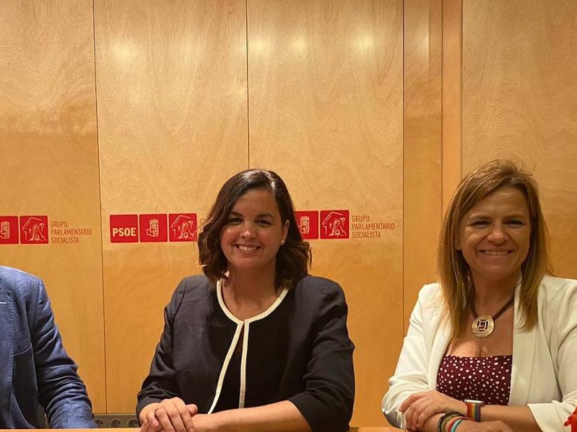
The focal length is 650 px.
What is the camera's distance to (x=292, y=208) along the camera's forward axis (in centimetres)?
219

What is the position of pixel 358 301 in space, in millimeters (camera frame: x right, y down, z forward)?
(428, 526, 4090)

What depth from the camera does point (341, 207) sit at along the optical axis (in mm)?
4013

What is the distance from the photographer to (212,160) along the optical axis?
12.9 feet

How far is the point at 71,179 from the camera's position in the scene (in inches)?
153

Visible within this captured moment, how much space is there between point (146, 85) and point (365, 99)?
51.5 inches

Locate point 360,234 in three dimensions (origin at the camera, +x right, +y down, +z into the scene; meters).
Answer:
(0.44, 0.11, 4.05)

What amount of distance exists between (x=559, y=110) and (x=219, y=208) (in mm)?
2274

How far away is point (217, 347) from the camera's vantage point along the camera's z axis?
2028mm

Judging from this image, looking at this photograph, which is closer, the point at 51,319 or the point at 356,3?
the point at 51,319

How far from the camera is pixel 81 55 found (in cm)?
384

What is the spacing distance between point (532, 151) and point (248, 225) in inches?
84.3

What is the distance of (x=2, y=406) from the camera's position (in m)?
1.96

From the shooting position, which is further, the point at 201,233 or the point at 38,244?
the point at 38,244

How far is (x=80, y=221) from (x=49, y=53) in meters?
1.02

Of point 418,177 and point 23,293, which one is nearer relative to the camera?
point 23,293

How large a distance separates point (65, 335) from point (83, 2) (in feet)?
6.68

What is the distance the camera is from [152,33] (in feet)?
12.7

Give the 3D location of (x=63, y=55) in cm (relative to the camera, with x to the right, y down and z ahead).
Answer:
(-134, -97, 383)

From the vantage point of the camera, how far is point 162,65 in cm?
388

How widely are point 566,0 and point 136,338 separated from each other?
3.06 meters
